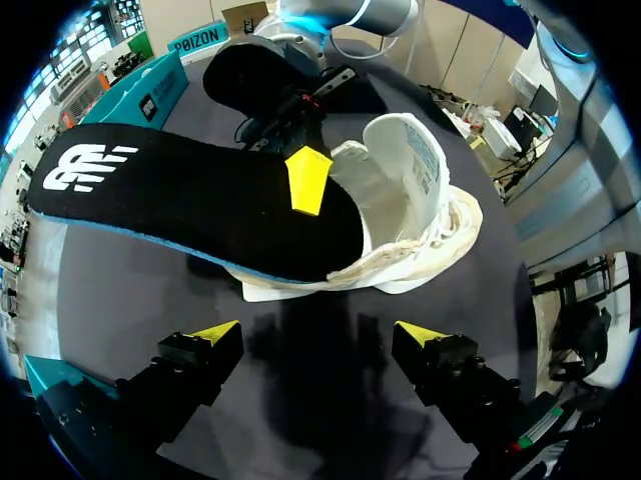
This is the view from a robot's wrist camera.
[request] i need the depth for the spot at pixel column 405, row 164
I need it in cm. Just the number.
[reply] 13.5
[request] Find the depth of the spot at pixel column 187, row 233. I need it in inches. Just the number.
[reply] 3.1
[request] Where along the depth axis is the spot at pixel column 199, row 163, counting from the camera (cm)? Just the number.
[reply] 8.6
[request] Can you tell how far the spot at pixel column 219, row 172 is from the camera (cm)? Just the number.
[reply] 9.3
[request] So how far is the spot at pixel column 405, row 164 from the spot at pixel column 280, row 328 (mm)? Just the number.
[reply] 186
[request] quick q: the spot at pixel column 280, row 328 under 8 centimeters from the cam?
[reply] No
